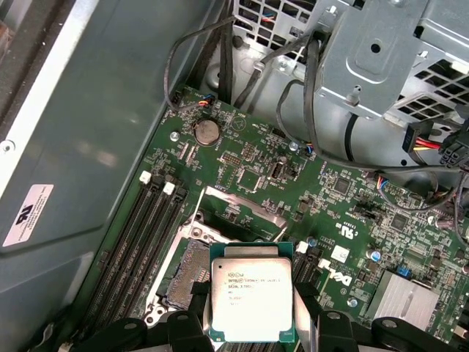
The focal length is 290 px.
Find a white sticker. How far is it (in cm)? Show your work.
Position in the image: (33, 205)
Endpoints: (14, 244), (43, 185)
Apparent size = √((43 − 14)² + (244 − 185)²) = 66 px
Physical size ≈ 3.0 cm
Distance = focal length × physical size ÷ apparent size = 290 × 3.0 ÷ 66 = 13.2 cm
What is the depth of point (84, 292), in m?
0.239
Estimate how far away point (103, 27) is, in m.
0.122
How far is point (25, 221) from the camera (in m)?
0.133
